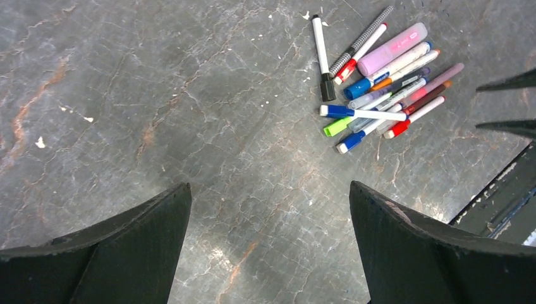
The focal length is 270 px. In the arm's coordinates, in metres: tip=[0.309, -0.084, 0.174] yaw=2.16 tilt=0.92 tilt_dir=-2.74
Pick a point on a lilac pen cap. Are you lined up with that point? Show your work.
Lilac pen cap: pixel (378, 58)
Spot straight below the gripper: (235, 171)
Offset right in the image ≈ 0.177 m
Offset up in the image ≈ 0.138 m
Image right, in the arm's axes = (cos(yaw), sin(yaw)) = (cos(2.16), sin(2.16)) = (-0.556, 0.831)
Image up, in the arm's axes = (-sin(yaw), cos(yaw)) = (-0.831, -0.556)
Move = offset right × image right + offset up × image up = 0.177 × (-0.556, 0.831) + 0.138 × (-0.831, -0.556) = (-0.213, 0.070) m
Target = tip + move = (0.309, -0.084) + (-0.213, 0.070) = (0.096, -0.014) m
Length of the move = √((-0.213)² + 0.070²) = 0.224 m
Lined up (within 0.02 m)? 0.224 ≥ 0.02, so no
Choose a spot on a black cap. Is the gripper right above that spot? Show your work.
Black cap: pixel (326, 82)
Spot straight below the gripper: (235, 171)
Offset right in the image ≈ 0.109 m
Offset up in the image ≈ 0.105 m
Image right, in the arm's axes = (cos(yaw), sin(yaw)) = (cos(2.16), sin(2.16)) = (-0.556, 0.831)
Image up, in the arm's axes = (-sin(yaw), cos(yaw)) = (-0.831, -0.556)
Move = offset right × image right + offset up × image up = 0.109 × (-0.556, 0.831) + 0.105 × (-0.831, -0.556) = (-0.148, 0.032) m
Target = tip + move = (0.309, -0.084) + (-0.148, 0.032) = (0.161, -0.052) m
Length of the move = √((-0.148)² + 0.032²) = 0.151 m
Lined up (within 0.02 m)? 0.151 ≥ 0.02, so no
